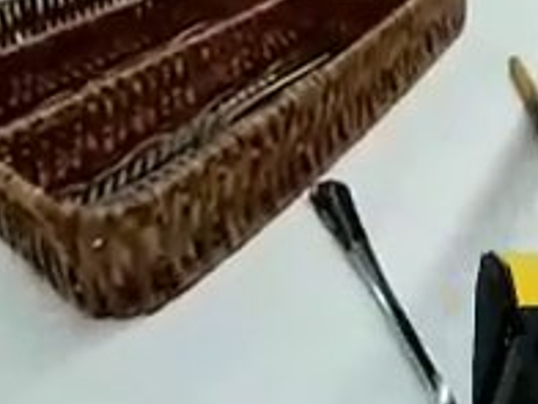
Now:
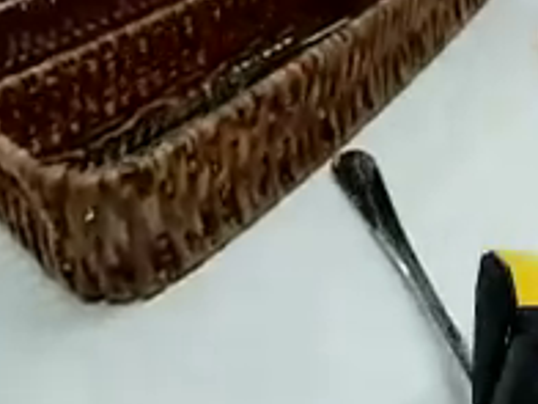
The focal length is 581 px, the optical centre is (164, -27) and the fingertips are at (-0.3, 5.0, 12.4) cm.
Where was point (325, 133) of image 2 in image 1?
[303, 165]
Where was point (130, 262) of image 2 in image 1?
[134, 283]
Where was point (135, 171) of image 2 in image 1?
[137, 206]
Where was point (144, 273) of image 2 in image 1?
[146, 292]
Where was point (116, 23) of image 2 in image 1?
[112, 64]
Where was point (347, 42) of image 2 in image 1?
[321, 84]
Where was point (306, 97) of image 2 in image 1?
[284, 135]
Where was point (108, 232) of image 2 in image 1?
[114, 257]
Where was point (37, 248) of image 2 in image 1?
[49, 273]
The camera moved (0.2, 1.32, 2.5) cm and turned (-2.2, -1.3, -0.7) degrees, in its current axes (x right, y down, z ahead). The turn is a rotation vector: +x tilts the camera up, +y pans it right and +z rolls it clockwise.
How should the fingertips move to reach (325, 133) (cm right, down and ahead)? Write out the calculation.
In image 1: (303, 165)
Lens distortion: significant, but it mostly cancels in the depth
Corrected for the turn = (303, 165) rotated by (2.2, 1.3, 0.7) degrees = (313, 143)
Shift in x = 313 − 325 = -12 px
Pixels from centre = 313 − 164 = 149 px
Depth = (focal length × move right − pixels from centre × move ahead) / shift = (581 × 0.2 − 149 × 2.5) / (-12) = (116.2 − 372.5) / (-12) = -256.3 / (-12) = 21.4 cm
Right of the camera ≈ 6.2 cm
Down from the camera ≈ 6.2 cm
Offset = (right, down, depth) − fingertips = (6.2, 6.2, 21.4) − (-0.3, 5.0, 12.4) = (6.5, 1.2, 9.0) cm
Between the fingers? no
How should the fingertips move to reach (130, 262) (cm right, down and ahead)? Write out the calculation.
In image 1: (134, 283)
Lens distortion: too large to triangulate
Depth ≈ 16.0 cm
Right of the camera ≈ -1.0 cm
Down from the camera ≈ 8.7 cm
Offset = (right, down, depth) − fingertips = (-1.0, 8.7, 16.0) − (-0.3, 5.0, 12.4) = (-0.7, 3.7, 3.6) cm
Between the fingers? no
